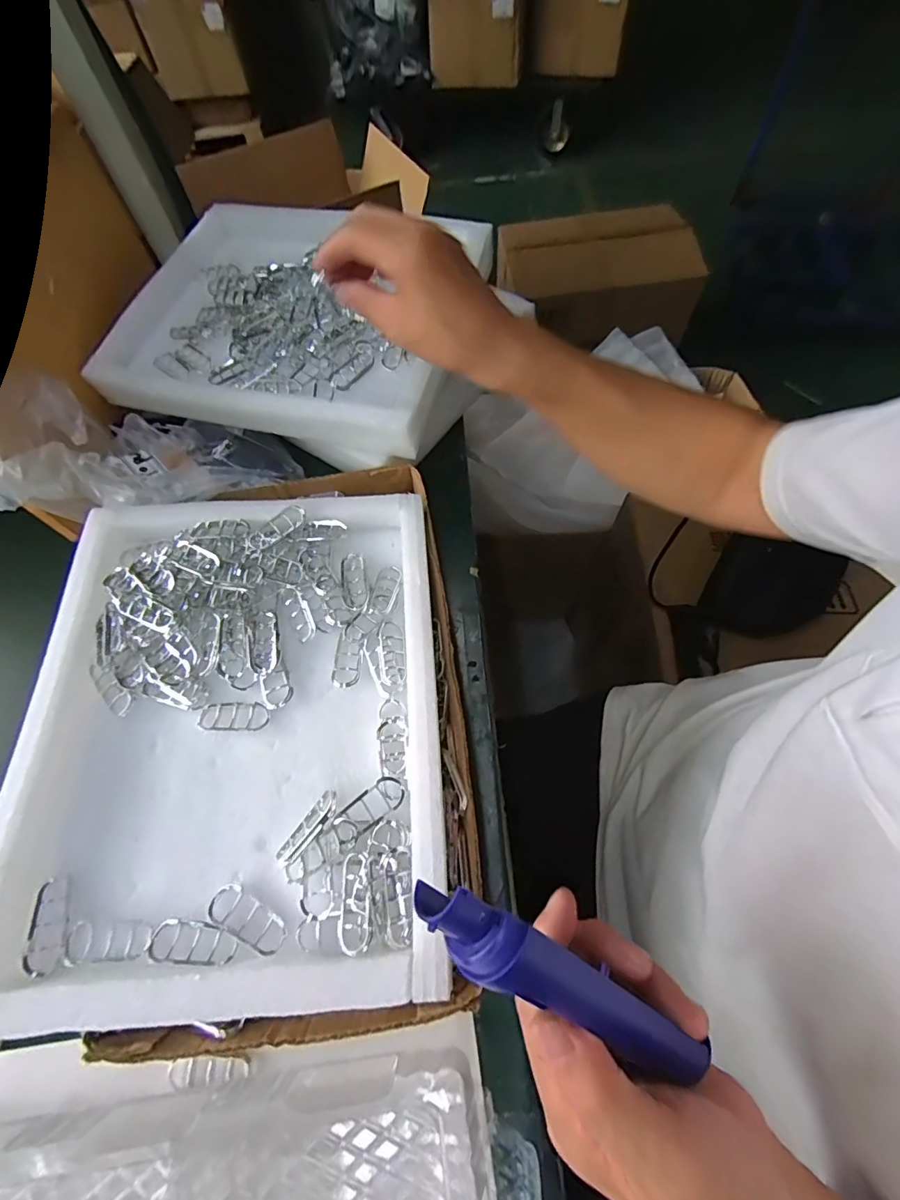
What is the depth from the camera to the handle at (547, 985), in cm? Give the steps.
Edges: (413, 902), (706, 1073)
True size across the line of sight ≈ 13.7 cm
Apparent size = sqrt((706 - 413)^2 + (1073 - 902)^2) = 339 px
Focal length ≈ 470 px
Depth = focal length * true size / apparent size = 470 * 13.7 / 339 = 19.0 cm
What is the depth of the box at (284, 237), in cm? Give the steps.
Edges: (135, 296), (477, 394)
True size across the line of sight ≈ 38.5 cm
Apparent size = sqrt((477 - 135)^2 + (394 - 296)^2) = 356 px
Depth = focal length * true size / apparent size = 470 * 38.5 / 356 = 50.8 cm
